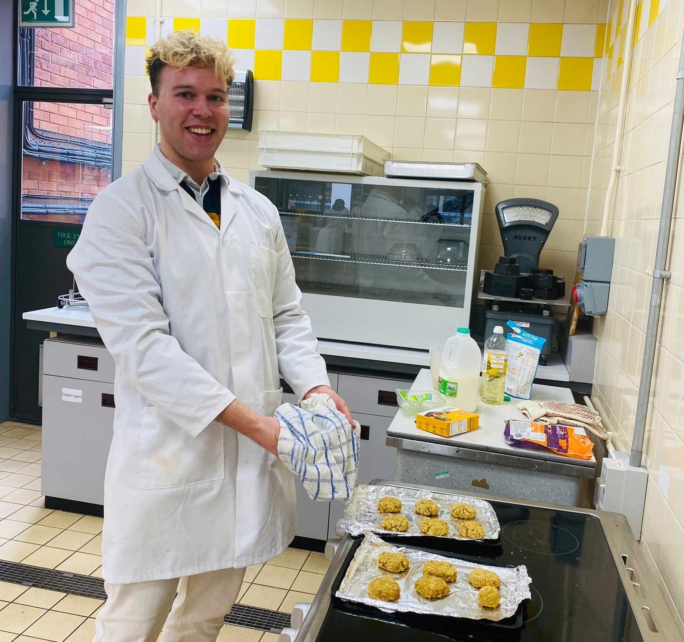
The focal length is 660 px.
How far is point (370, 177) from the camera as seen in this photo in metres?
3.04

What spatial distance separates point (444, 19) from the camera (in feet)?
11.1

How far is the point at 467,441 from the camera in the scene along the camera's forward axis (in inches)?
71.7

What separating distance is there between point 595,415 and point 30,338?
3.81 m

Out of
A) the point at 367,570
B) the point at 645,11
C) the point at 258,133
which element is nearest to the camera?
the point at 367,570

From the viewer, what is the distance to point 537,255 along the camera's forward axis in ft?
9.67

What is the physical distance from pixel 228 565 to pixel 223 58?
4.15 feet

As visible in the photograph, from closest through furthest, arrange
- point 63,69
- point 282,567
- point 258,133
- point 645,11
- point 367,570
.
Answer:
point 367,570 < point 645,11 < point 282,567 < point 258,133 < point 63,69

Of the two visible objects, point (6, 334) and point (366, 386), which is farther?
point (6, 334)

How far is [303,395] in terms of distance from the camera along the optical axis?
177 centimetres

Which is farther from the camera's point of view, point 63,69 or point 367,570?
point 63,69

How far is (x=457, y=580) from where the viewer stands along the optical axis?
1.16 meters

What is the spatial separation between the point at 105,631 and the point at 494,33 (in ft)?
10.2

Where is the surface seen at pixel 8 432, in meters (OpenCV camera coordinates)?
(-2.23, 0.75, 4.38)

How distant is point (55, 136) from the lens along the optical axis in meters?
4.47

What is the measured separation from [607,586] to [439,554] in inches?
12.1

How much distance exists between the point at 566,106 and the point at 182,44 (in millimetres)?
2317

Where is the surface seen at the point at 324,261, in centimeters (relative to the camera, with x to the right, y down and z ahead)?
(-9, -30, 329)

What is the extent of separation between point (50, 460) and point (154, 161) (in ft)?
7.19

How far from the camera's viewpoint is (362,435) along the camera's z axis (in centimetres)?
299

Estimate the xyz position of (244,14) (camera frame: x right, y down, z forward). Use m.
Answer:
(-0.54, -1.68, 3.60)

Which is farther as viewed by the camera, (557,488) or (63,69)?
(63,69)

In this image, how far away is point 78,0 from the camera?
4.31 meters
